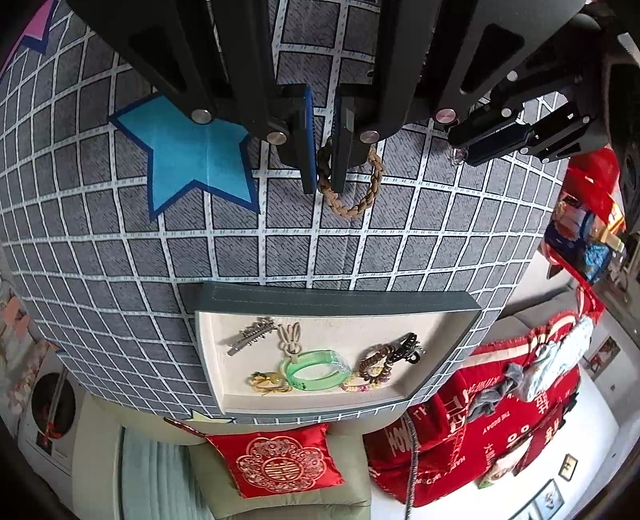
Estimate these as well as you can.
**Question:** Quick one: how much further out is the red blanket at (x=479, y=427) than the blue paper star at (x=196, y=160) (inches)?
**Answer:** Approximately 35.3 in.

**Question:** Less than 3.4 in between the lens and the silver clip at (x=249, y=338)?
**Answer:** No.

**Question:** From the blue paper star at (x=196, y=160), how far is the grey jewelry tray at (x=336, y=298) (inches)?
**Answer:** Approximately 6.0 in.

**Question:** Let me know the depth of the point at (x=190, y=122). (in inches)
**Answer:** Approximately 4.9 in.

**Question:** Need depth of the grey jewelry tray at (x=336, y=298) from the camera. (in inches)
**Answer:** Approximately 8.0 in.

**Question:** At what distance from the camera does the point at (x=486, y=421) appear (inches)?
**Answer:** Approximately 41.6 in.

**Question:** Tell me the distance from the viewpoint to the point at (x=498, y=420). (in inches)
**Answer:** Approximately 41.5 in.

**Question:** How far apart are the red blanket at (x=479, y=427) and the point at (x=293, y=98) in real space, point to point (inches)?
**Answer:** Approximately 72.6 in.

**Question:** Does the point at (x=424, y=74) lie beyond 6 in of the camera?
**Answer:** No.

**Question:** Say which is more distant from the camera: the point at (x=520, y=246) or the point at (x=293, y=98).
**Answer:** The point at (x=520, y=246).

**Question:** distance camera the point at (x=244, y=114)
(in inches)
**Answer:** Approximately 2.6 in.

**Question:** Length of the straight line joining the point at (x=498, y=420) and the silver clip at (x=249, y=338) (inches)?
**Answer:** Approximately 73.7 in.

